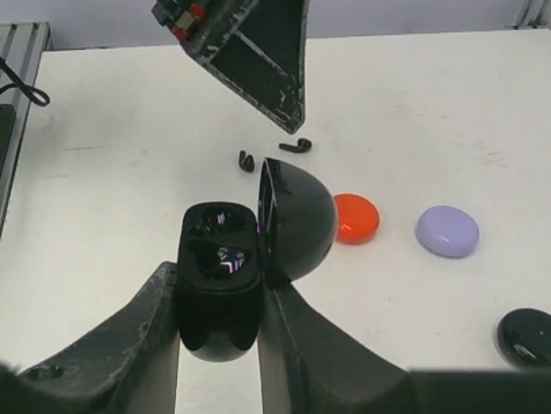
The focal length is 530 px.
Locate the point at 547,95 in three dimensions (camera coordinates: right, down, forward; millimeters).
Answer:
(319, -132, 651)

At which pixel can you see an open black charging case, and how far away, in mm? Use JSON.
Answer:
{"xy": [221, 242], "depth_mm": 135}

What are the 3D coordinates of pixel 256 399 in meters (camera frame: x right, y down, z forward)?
(-0.013, 0.126, 0.343)

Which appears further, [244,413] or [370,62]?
[370,62]

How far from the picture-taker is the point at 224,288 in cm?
12.2

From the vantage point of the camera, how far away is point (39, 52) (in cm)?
64.9

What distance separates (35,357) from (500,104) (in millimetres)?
550

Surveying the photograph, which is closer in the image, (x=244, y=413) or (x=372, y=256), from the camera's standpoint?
(x=244, y=413)

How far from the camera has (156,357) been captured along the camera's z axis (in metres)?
0.087

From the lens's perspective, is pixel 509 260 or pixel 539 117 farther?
pixel 539 117

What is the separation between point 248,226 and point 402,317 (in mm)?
289

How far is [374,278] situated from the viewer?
0.426 meters

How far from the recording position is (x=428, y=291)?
42.2 cm

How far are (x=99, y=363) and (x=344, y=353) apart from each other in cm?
3.8

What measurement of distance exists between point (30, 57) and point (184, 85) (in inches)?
8.19

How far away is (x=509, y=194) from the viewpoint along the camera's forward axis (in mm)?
514

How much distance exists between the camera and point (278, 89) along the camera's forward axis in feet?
0.966

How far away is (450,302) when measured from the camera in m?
0.416
